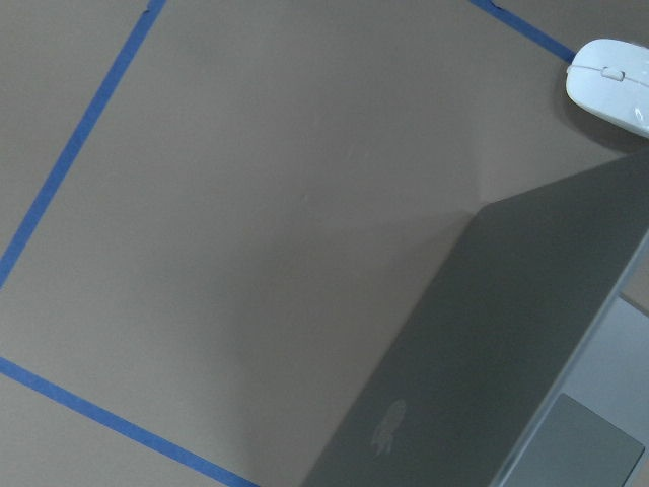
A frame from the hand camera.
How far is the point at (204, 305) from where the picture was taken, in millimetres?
343 mm

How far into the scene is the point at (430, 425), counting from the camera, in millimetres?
210 mm

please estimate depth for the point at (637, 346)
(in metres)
0.365 m

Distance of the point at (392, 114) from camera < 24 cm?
nope

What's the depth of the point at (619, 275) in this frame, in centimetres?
15.2 cm

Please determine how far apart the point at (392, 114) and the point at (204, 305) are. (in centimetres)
19.9 cm

